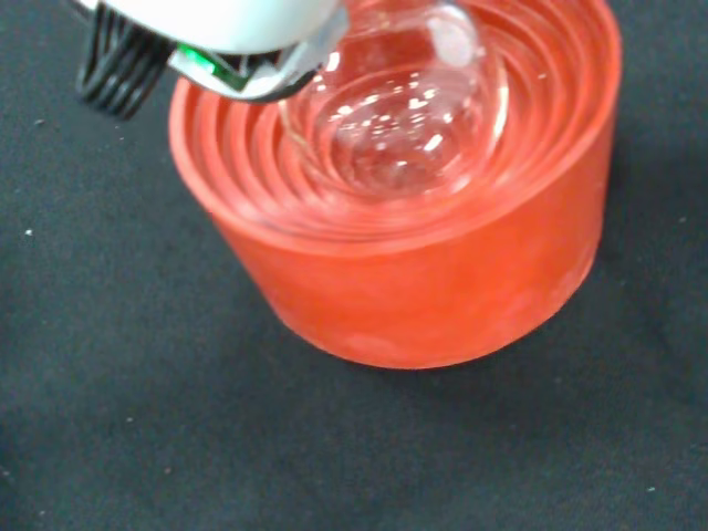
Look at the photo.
Question: Could you estimate how far pixel x=1, y=315 is from the camera? A rough figure will do.
Answer: around 8 inches

Question: Pixel x=576, y=96 vs pixel x=60, y=453, which is nearer the lens?
Answer: pixel x=576, y=96

Question: How far away does pixel x=587, y=388 sit from the point where this was shot? A rough figure will do.
Answer: around 6 inches

Question: Distance of pixel x=178, y=440 from the lens? A rough figure will do.
Answer: around 6 inches

Question: Where along the depth axis is pixel x=51, y=370, counting from the camera? A rough figure will do.
Answer: around 7 inches

Question: Depth estimate for pixel x=272, y=185, please. A rough figure will do.
Answer: around 6 inches

